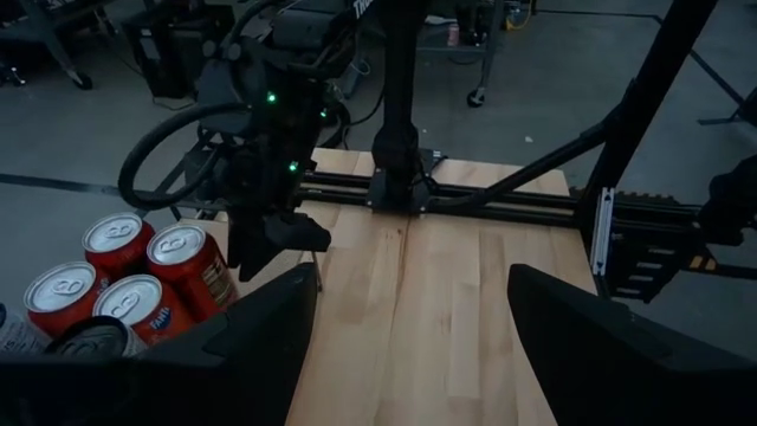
Need depth of the red can @ (185, 259) from the camera. Answer in cm. Leave out the unit.
35.3

To center the gripper on the red can @ (185, 259), go left or right?
left

